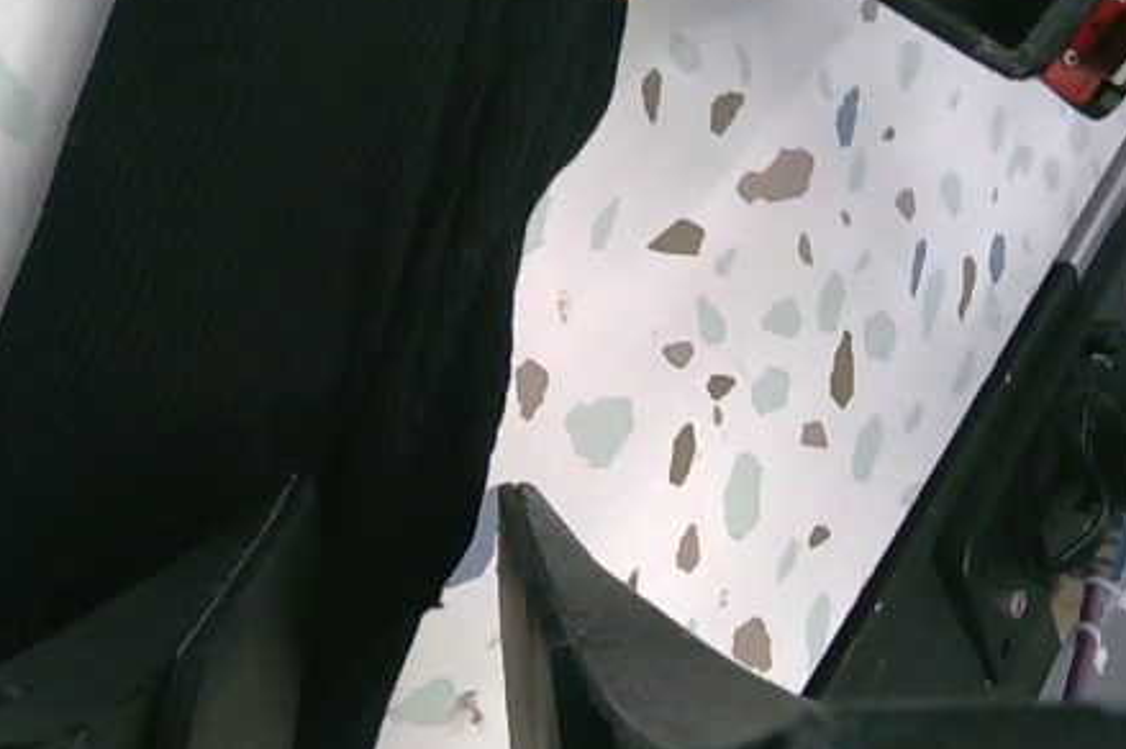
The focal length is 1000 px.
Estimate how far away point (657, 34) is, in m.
0.201
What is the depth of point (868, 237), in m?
0.264
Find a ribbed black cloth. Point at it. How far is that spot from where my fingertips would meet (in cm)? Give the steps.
Where the fingertips would meet: pixel (404, 504), depth ≈ 14.8 cm
Ribbed black cloth: pixel (355, 62), depth ≈ 14.1 cm
Ahead = object depth − fingertip depth = 14.1 − 14.8 = -0.7 cm
Right of the fingertips ≈ -0.7 cm
Down from the fingertips ≈ -6.3 cm
Straight-line distance = √(ahead² + right² + down²) = √((-0.7)² + (-0.7)² + (-6.3)²) = 6.4 cm
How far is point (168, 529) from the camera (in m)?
0.135
